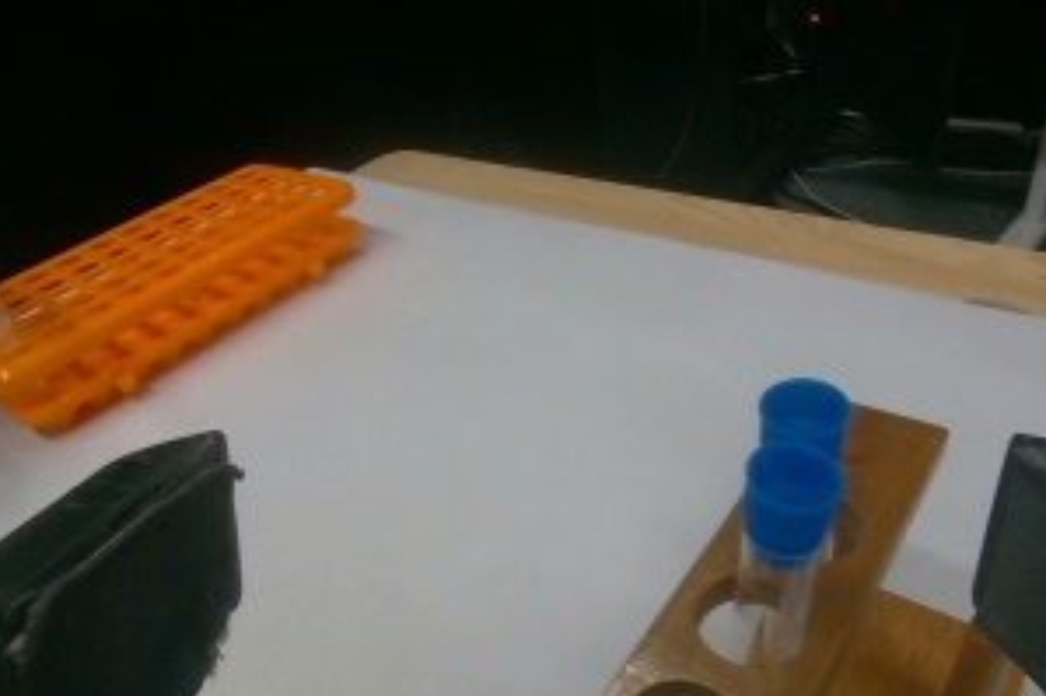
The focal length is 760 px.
To reach the orange rack at pixel (117, 306), the blue cap at pixel (792, 473) would have to move horizontally in the image, toward the left.
the depth move for the blue cap at pixel (792, 473) to reach the orange rack at pixel (117, 306), relative to the camera, is farther
Toward the blue cap at pixel (792, 473), the orange rack at pixel (117, 306) must move in the image in this vertical direction: down.
